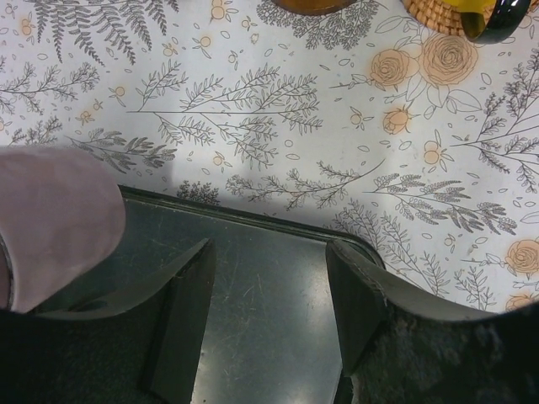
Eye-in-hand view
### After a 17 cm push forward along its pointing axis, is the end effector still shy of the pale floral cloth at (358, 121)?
No

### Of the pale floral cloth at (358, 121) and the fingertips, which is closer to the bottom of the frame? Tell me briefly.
The fingertips are nearer the bottom of the frame than the pale floral cloth at (358, 121).

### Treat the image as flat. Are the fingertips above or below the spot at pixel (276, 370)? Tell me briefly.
In the image, the fingertips are above the spot at pixel (276, 370).

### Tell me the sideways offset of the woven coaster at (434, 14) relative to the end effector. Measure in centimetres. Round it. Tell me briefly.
About 11 cm to the right, I think.

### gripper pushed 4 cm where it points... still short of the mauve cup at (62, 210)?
No

